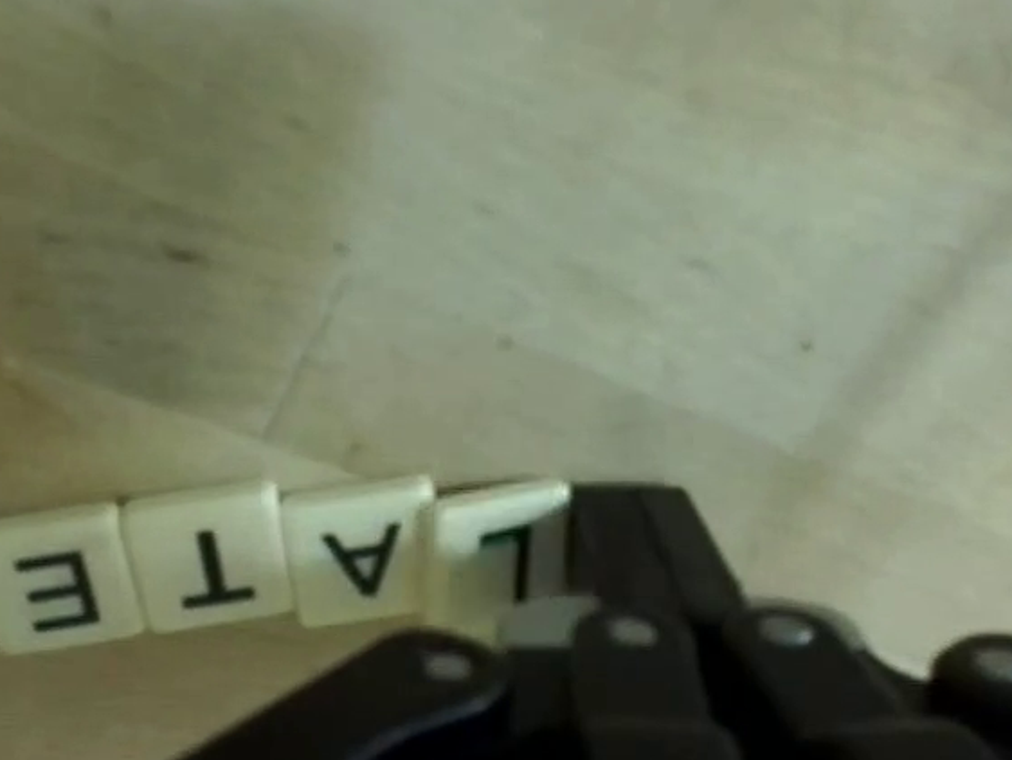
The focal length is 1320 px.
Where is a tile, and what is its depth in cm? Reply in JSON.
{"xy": [355, 530], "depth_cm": 16.4}
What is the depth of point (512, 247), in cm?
14.9
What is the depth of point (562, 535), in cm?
16.7
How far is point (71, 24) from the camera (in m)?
0.130
